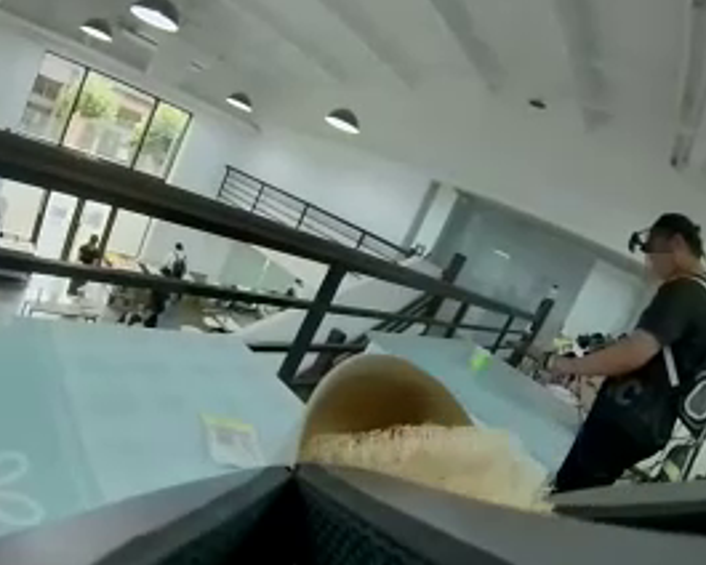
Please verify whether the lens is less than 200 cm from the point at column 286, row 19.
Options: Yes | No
No
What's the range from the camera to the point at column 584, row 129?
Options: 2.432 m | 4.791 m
4.791 m
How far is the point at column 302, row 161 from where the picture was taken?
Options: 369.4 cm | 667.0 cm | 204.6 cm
667.0 cm
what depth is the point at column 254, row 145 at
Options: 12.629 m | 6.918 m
6.918 m
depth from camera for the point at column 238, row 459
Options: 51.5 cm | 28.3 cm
51.5 cm
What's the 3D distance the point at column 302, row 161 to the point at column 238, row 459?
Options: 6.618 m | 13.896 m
6.618 m
